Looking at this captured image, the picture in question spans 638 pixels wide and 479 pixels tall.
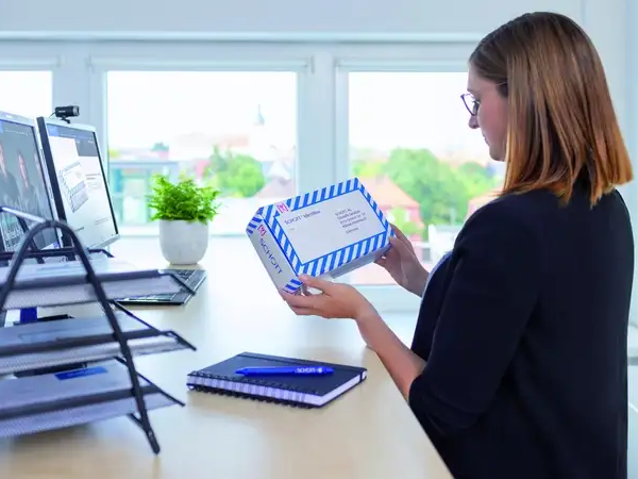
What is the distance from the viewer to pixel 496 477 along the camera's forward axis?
110cm

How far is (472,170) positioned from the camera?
113 inches

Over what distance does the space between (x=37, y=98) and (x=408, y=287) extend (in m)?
1.90

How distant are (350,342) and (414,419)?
463 millimetres

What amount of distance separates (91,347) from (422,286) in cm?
96

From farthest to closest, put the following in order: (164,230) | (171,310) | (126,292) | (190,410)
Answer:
(164,230) → (171,310) → (190,410) → (126,292)

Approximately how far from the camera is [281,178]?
2.87 metres

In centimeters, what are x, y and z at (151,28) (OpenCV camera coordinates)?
(-62, -78, 263)

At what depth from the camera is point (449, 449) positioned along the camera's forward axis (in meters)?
1.16

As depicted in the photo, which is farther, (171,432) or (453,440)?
(453,440)

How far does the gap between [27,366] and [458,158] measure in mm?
2330

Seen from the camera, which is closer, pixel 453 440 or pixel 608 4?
pixel 453 440

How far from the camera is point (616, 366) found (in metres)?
1.11

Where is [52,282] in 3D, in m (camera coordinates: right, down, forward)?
(-0.28, 0.05, 0.75)

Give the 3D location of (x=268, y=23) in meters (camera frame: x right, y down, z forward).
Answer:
(-0.19, -0.81, 2.64)

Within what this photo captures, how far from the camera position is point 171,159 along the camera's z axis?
284 centimetres

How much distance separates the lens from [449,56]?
278cm

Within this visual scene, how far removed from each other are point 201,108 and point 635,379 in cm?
189

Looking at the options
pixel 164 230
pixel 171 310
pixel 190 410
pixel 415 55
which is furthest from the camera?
pixel 415 55

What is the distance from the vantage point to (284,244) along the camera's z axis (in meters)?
1.27

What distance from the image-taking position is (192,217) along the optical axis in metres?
2.28

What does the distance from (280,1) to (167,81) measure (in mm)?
563

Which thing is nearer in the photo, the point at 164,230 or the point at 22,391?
the point at 22,391
